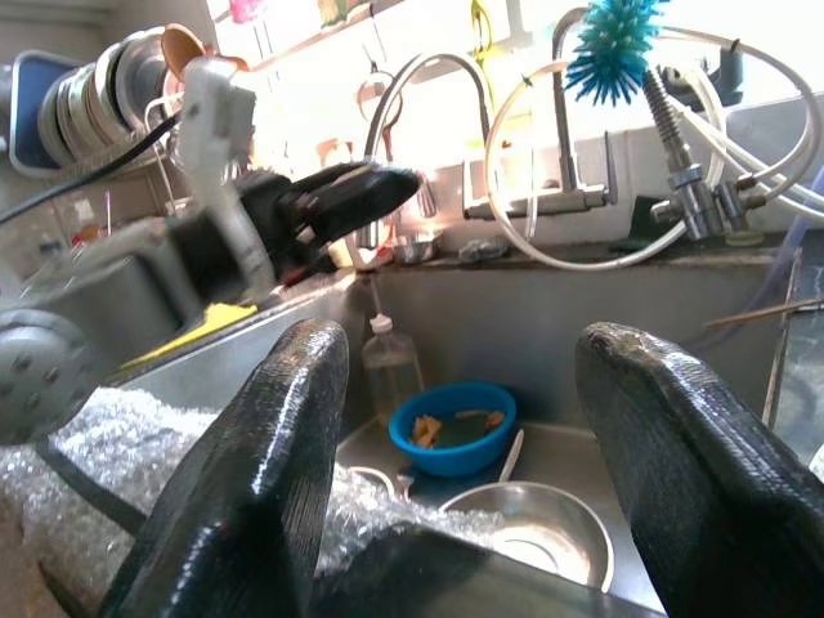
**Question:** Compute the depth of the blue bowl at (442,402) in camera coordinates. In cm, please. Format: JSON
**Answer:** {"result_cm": 72}

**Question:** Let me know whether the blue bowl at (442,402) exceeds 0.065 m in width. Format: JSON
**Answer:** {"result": true}

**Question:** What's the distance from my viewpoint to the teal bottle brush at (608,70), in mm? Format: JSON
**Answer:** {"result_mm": 375}

